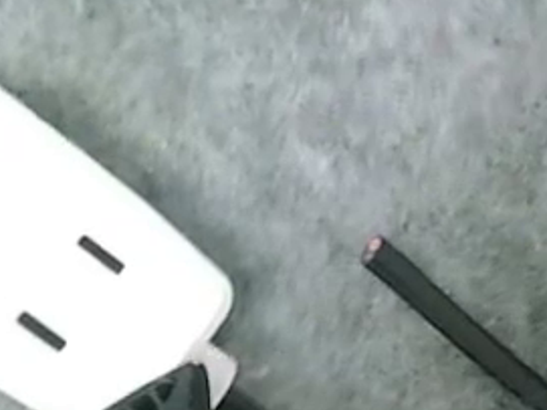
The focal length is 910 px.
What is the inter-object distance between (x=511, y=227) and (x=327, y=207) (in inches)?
1.23

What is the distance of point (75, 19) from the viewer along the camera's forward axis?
13.4 cm

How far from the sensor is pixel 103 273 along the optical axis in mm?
114

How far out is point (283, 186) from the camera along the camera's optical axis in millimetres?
140

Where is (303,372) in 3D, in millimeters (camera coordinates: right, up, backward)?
(5, -26, -139)

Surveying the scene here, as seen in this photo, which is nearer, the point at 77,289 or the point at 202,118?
the point at 77,289

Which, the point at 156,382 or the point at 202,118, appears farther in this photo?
the point at 202,118

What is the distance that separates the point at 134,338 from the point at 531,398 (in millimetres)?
68

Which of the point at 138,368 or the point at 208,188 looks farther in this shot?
the point at 208,188

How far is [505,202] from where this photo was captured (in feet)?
0.486

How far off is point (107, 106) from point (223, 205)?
0.022m

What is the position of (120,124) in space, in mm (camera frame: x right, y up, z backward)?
(-23, 12, -135)

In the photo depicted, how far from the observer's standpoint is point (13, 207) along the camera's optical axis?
0.367 feet

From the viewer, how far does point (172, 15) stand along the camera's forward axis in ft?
0.452

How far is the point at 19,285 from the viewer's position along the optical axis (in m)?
0.112

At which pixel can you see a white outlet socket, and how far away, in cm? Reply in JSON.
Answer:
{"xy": [11, 249], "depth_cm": 11.2}

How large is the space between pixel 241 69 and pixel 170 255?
0.036 metres

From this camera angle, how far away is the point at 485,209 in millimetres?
147
